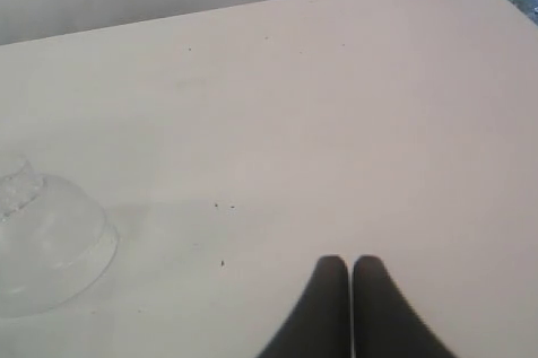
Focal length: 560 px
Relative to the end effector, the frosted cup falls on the left.
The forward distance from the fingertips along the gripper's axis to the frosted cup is 207 millimeters.
